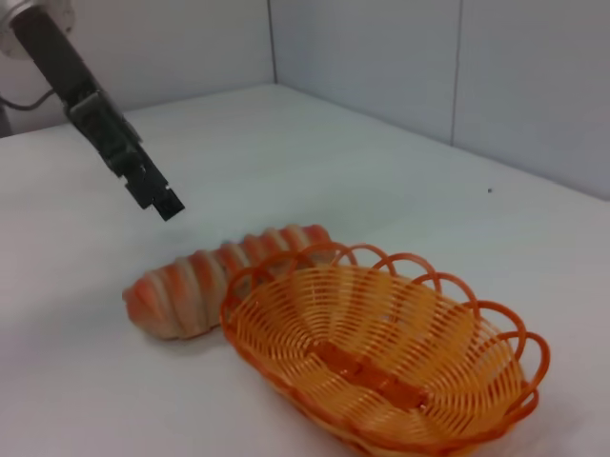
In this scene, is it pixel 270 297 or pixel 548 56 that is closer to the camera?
pixel 270 297

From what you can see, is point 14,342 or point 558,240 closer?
point 14,342

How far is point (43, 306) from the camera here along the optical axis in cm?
41.5

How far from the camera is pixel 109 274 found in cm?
44.7

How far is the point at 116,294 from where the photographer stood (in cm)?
42.0

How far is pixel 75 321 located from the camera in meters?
0.394

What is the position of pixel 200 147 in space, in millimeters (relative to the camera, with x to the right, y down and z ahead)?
(-135, -101, 707)

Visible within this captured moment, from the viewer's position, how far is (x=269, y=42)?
94.7cm

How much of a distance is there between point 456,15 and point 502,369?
0.416m

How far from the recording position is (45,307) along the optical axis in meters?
0.412

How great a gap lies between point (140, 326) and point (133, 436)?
0.275 ft

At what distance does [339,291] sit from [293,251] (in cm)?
4.3

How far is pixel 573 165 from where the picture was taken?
1.697 feet

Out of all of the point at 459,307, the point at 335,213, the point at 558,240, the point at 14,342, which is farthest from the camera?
the point at 335,213

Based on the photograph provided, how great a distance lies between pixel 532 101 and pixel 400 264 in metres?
0.226

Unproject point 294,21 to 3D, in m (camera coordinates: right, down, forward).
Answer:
(-0.026, -0.310, 0.862)

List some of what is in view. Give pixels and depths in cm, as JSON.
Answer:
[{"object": "bread", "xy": [205, 281], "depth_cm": 36.1}, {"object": "basket", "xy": [287, 325], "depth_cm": 34.8}]

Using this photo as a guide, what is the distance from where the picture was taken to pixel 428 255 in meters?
0.437
